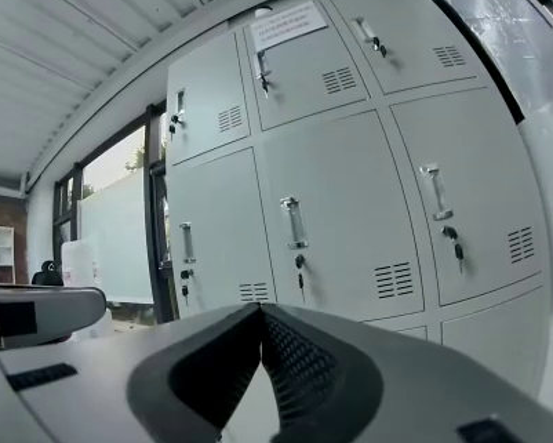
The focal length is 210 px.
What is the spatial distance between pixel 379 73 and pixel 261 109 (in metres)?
0.300

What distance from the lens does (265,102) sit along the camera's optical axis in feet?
1.568

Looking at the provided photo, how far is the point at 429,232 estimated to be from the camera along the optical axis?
355mm

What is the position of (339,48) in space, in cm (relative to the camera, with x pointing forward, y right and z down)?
(42.1, 16.9, -43.3)

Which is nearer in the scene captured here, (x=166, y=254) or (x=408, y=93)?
(x=408, y=93)

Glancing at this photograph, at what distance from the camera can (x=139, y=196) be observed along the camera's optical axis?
175.2 cm

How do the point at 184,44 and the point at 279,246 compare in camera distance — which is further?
the point at 184,44

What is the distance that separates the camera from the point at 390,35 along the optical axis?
37.8cm

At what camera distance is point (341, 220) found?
16.13 inches

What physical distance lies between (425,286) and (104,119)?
9.451 feet

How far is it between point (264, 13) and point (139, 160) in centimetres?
189.1

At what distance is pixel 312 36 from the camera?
1.459 ft

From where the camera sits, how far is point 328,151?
0.423 m

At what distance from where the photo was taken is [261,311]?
0.109 metres

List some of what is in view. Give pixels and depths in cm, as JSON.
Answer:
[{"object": "key", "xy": [299, 262], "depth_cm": 42.8}, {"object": "upright bar handle", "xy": [293, 224], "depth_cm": 44.0}]

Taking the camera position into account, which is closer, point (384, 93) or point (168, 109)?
point (384, 93)

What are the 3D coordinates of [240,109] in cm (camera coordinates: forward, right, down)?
(50.1, -9.3, -29.6)

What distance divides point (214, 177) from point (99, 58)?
84.51 inches
